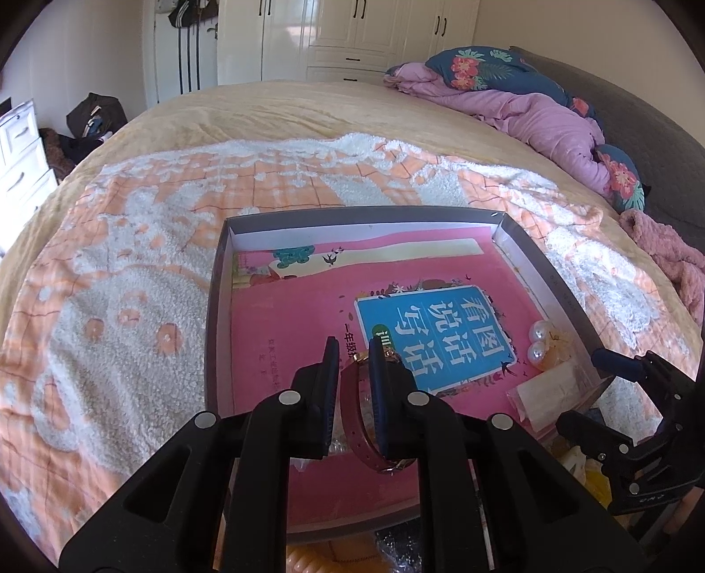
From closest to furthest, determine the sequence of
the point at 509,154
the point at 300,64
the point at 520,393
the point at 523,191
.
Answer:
1. the point at 520,393
2. the point at 523,191
3. the point at 509,154
4. the point at 300,64

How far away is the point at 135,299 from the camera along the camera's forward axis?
184 mm

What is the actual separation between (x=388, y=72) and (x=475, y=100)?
53.2 centimetres

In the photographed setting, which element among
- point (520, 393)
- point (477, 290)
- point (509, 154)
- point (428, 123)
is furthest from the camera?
point (428, 123)

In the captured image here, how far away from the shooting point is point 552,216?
1.240ft

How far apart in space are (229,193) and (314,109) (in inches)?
20.06

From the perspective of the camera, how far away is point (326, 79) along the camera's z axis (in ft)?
6.31

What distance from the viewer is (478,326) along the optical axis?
211 mm

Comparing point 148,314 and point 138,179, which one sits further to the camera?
point 138,179

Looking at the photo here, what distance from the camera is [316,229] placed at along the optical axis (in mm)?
241

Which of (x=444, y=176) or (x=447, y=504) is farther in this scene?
(x=444, y=176)

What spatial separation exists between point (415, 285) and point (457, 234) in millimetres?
98

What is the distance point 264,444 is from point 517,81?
136.4 centimetres

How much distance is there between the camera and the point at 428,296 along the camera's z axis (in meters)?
0.22

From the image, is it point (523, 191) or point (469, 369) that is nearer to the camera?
point (469, 369)

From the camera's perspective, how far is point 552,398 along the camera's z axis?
152 millimetres

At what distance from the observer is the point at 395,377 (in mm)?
91

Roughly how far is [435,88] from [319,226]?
1.32m

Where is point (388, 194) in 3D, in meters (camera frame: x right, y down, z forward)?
(0.047, -0.120, 0.340)

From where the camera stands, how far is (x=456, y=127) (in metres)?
0.76

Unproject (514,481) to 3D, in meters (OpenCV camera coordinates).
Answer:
(0.037, 0.045, 0.042)

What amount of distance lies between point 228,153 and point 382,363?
0.43 meters

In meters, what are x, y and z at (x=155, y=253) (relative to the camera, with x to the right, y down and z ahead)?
(-0.195, -0.031, 0.218)
